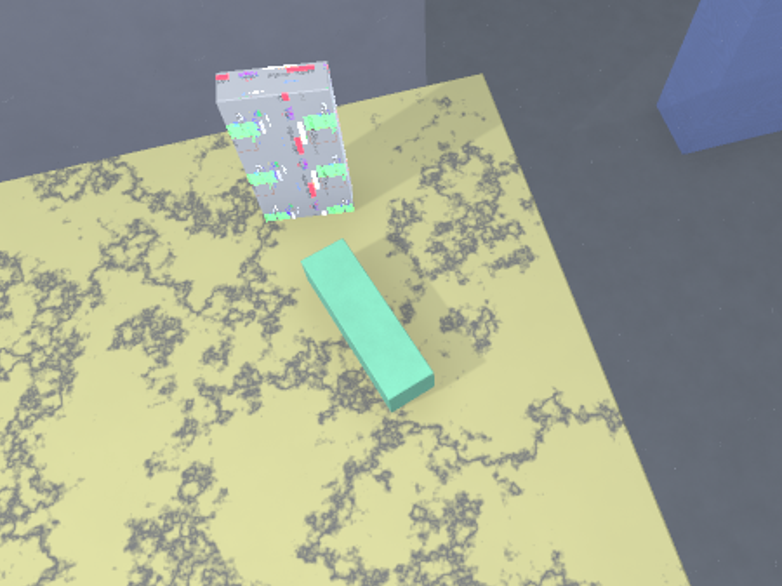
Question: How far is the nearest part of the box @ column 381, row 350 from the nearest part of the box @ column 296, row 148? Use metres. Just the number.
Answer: 0.05

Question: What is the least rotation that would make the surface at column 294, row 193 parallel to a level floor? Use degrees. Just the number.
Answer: 90

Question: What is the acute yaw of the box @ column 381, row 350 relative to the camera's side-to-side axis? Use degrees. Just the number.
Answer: 59

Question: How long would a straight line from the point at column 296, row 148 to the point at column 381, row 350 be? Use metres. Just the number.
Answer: 0.17

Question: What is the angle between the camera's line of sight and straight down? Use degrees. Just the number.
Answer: 26

